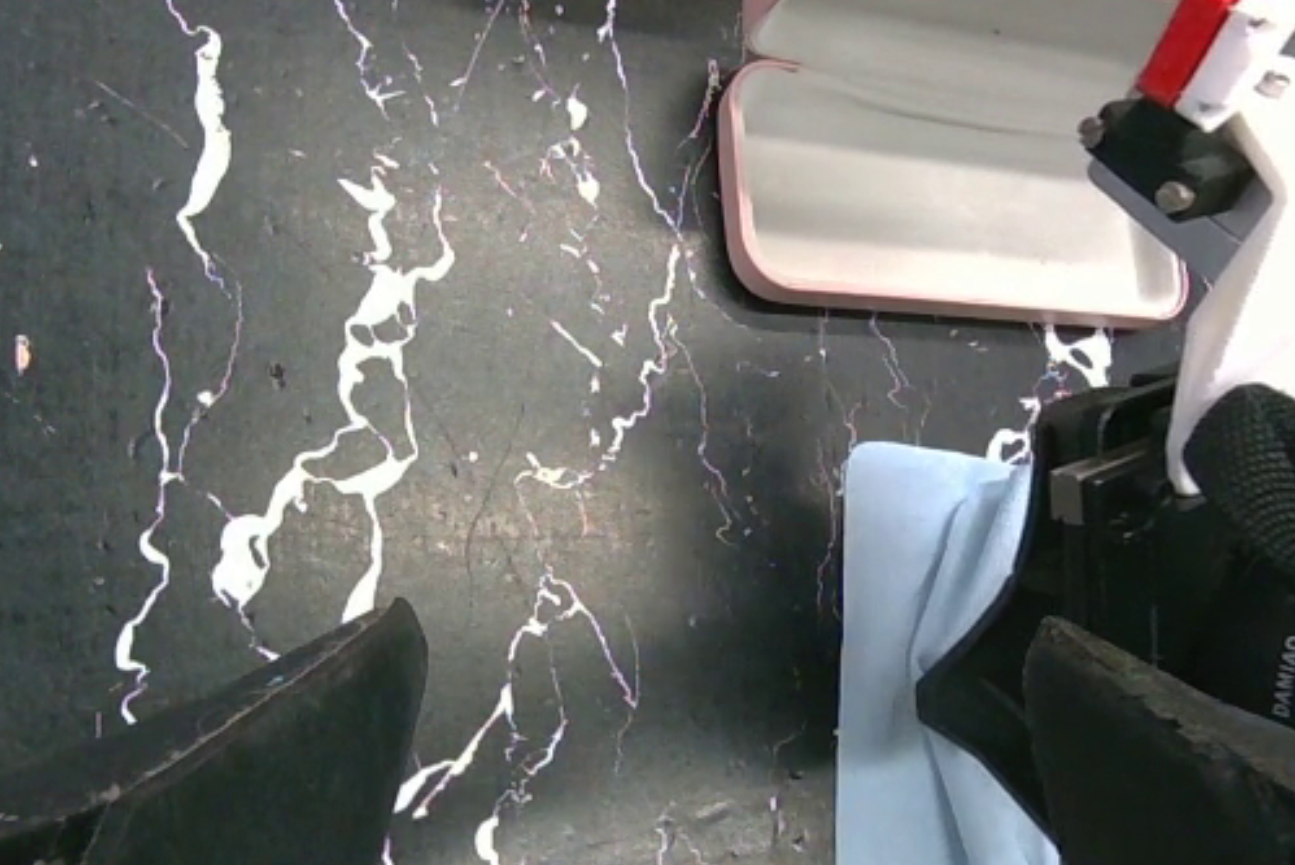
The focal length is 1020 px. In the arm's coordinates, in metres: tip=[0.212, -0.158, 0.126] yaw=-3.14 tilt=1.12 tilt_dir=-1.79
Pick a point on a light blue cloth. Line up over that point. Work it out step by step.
Light blue cloth: pixel (919, 736)
Going straight down, the gripper lands at: (540, 669)
Offset right in the picture ≈ 0.109 m
Offset up in the picture ≈ -0.016 m
Picture right, in the arm's axes = (cos(yaw), sin(yaw)) = (cos(-3.14), sin(-3.14)) = (-1.000, -0.002)
Picture up, in the arm's axes = (-sin(yaw), cos(yaw)) = (0.002, -1.000)
Move = offset right · picture right + offset up · picture up = 0.109 · (-1.000, -0.002) + (-0.016) · (0.002, -1.000) = (-0.109, 0.016) m
Goal = tip + move = (0.212, -0.158) + (-0.109, 0.016) = (0.103, -0.142) m
Distance to move = √((-0.109)² + 0.016²) = 0.110 m
Lined up before moving (within 0.02 m)? 0.110 ≥ 0.02, so no
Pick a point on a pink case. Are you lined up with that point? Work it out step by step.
Pink case: pixel (932, 164)
Going straight down, the gripper lands at: (540, 669)
Offset right in the picture ≈ 0.116 m
Offset up in the picture ≈ 0.159 m
Picture right, in the arm's axes = (cos(yaw), sin(yaw)) = (cos(-3.14), sin(-3.14)) = (-1.000, -0.002)
Picture up, in the arm's axes = (-sin(yaw), cos(yaw)) = (0.002, -1.000)
Move = offset right · picture right + offset up · picture up = 0.116 · (-1.000, -0.002) + 0.159 · (0.002, -1.000) = (-0.116, -0.159) m
Goal = tip + move = (0.212, -0.158) + (-0.116, -0.159) = (0.096, -0.317) m
Distance to move = √((-0.116)² + (-0.159)²) = 0.197 m
Lined up (within 0.02 m)? 0.197 ≥ 0.02, so no
